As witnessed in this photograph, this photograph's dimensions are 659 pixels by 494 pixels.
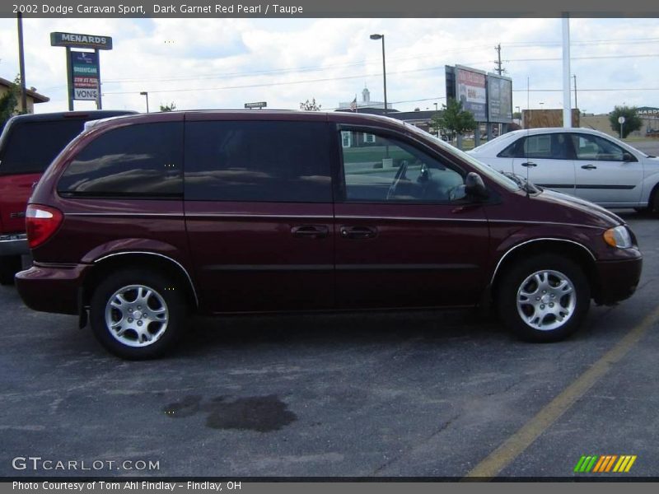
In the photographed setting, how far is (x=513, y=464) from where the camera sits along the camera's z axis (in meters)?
3.88

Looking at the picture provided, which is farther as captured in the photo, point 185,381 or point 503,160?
point 503,160

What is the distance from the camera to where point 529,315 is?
5.98 m

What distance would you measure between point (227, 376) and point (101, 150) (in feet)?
6.35

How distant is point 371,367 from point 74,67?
31.0 metres

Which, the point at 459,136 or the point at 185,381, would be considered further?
the point at 459,136

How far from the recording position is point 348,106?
49.1m

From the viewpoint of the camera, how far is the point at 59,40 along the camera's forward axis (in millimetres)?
34094

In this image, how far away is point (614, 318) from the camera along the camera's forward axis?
22.1ft

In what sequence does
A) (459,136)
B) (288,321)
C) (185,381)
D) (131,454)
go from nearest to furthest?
(131,454) < (185,381) < (288,321) < (459,136)

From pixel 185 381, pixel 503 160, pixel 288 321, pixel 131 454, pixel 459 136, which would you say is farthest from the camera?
pixel 459 136

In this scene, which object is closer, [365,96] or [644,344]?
[644,344]

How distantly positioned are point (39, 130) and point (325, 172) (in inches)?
171

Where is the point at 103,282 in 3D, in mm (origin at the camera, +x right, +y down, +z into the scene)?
(-1682, 266, 5750)

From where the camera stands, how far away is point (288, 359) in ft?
19.2

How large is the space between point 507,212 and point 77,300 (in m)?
3.28

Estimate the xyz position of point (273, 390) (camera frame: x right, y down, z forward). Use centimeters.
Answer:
(-37, 95, 513)

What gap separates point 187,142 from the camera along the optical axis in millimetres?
5789

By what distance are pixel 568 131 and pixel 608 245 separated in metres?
7.01

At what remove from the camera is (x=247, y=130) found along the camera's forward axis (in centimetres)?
583

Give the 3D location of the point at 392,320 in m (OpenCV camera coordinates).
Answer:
(0.56, 0.66, 6.89)

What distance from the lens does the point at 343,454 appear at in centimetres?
407

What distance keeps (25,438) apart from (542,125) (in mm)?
43707
